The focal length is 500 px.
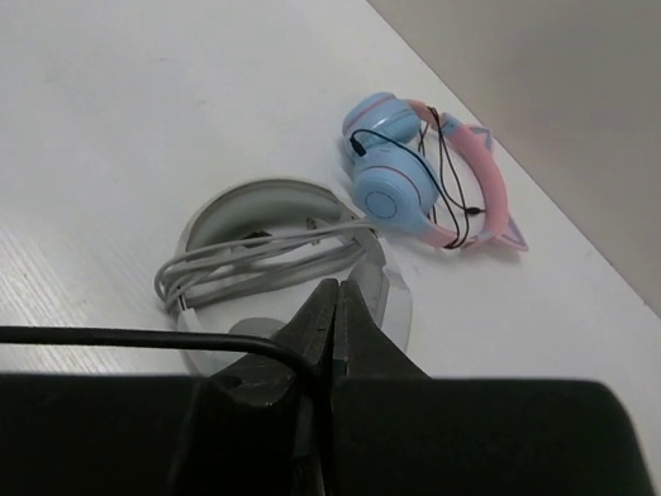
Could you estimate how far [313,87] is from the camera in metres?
0.57

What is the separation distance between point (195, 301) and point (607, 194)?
1.561ft

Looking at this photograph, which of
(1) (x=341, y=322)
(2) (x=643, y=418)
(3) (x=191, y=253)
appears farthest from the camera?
(2) (x=643, y=418)

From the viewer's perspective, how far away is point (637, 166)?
0.52 meters

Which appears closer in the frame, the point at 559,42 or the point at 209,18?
the point at 559,42

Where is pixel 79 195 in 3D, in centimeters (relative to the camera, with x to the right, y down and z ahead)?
(-20.9, -4.4, 42.2)

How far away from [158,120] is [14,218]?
0.15m

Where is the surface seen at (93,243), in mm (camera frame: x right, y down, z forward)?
(-191, -4, 409)

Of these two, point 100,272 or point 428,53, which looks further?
point 428,53

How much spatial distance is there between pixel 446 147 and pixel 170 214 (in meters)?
0.30

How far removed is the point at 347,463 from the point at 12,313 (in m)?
0.41

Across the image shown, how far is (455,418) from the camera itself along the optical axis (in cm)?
3.2

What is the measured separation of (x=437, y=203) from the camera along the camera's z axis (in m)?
0.54

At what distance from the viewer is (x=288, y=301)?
44.5 cm

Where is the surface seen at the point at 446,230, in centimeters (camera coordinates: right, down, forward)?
(11.5, -1.7, 48.7)

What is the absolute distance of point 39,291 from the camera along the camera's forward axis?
1.252 ft

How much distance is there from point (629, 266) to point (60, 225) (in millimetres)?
616

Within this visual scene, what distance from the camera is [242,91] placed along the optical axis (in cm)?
52.8

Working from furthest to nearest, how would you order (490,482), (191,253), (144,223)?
(144,223) > (191,253) > (490,482)

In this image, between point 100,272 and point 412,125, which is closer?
point 100,272

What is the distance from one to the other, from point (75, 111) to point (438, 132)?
37.2cm

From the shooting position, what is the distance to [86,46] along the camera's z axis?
1.591 feet

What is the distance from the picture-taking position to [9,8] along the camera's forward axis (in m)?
0.47
